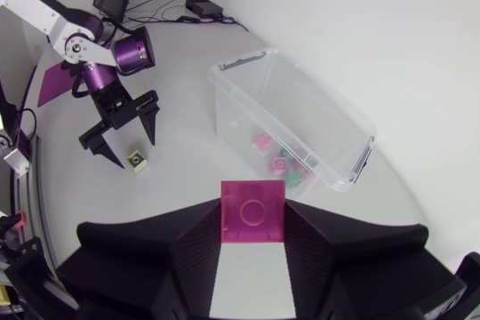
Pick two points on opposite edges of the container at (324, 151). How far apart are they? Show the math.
True span ~ 22.3 cm
Edges: (252, 168), (316, 78)
Span in the image = sqrt((316 - 252)**2 + (168 - 78)**2) = 110 px
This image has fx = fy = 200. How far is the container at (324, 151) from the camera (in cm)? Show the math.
Distance from the camera = focal length * true span / span in the image = 200 * 22.3 / 110 = 40.5 cm
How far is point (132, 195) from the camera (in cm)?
32.5
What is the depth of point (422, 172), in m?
0.473
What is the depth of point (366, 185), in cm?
48.4
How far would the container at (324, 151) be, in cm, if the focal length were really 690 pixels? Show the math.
Distance from the camera = focal length * true span / span in the image = 690 * 22.3 / 110 = 139.9 cm
